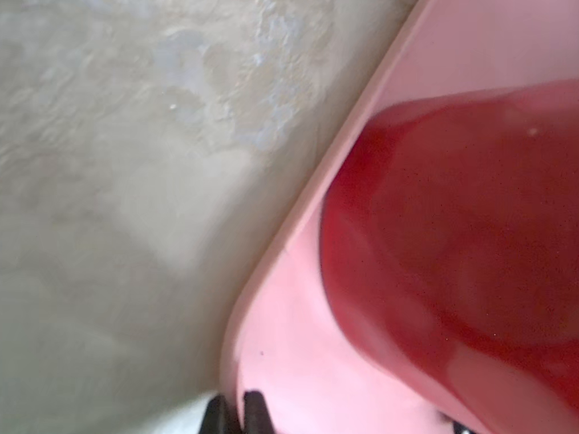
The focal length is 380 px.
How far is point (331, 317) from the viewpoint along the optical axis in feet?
0.417

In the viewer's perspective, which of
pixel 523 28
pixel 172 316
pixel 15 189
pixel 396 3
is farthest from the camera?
pixel 523 28

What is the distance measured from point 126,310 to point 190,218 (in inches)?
1.04

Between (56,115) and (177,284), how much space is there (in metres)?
0.050

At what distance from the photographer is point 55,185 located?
8.5 centimetres

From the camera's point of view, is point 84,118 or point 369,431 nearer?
point 84,118

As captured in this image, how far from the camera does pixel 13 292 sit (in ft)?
0.273

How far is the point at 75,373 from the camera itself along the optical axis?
90 millimetres

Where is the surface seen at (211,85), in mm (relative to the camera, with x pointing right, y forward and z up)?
(-22, 102, 35)

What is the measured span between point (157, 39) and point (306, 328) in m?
0.088

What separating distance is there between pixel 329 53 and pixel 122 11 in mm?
64

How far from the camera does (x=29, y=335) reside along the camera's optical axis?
0.086m

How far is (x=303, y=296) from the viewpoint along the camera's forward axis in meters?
0.120

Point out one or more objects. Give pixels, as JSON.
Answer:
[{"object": "red mug", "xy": [569, 245]}]

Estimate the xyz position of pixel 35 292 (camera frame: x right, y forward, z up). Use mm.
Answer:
(-60, 85, -16)

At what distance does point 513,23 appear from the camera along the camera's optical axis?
16.1cm

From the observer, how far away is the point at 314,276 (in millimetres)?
123

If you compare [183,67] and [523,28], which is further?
[523,28]
